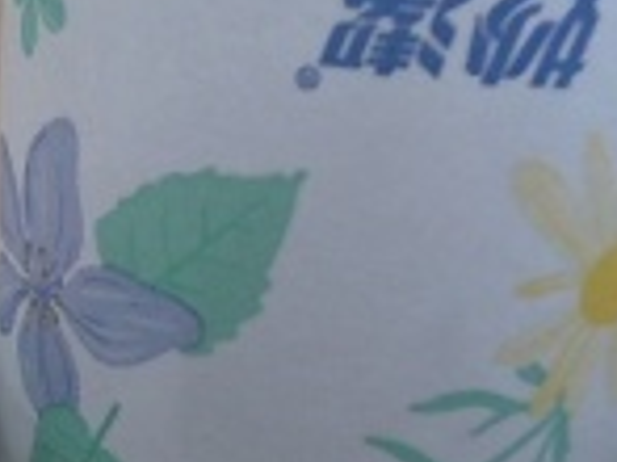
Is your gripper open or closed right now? Can't tell, it's not in view.
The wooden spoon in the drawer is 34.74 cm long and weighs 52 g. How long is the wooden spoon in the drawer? The wooden spoon is 34.74 cm long.
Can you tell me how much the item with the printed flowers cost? I can't tell its price from what I see.
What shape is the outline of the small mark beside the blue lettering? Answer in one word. Round
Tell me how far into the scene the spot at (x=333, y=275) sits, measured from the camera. 0.061 m or so.
